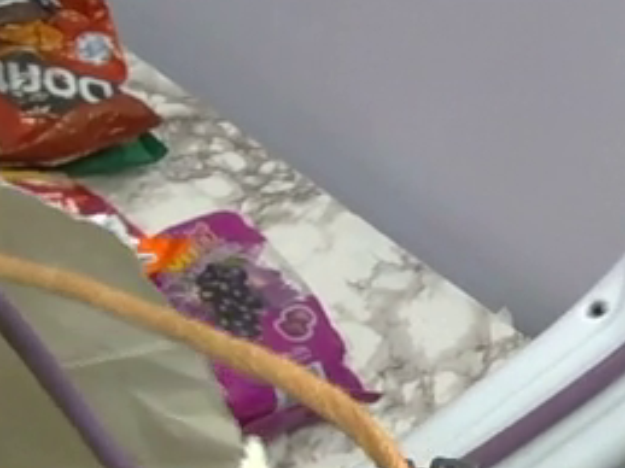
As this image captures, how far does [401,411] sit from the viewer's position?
68.6 cm

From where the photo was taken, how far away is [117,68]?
75.4 cm

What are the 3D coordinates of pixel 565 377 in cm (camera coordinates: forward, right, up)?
(26.7, 7.4, -4.1)

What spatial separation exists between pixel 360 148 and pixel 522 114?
0.153 metres

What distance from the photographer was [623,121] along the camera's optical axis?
29.49 inches

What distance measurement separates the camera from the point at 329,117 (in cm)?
86.2

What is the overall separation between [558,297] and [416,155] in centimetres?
18.1

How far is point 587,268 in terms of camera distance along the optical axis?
0.815 m

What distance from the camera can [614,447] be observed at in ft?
0.837

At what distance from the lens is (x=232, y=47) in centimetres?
87.6

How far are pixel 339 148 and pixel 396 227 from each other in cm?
8.8

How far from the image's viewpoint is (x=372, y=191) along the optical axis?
0.875 metres

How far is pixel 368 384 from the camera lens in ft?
2.269

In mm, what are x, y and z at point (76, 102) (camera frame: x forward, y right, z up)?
(694, -157, 86)

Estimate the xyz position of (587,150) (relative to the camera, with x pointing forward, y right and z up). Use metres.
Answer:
(0.771, 0.227, 0.069)
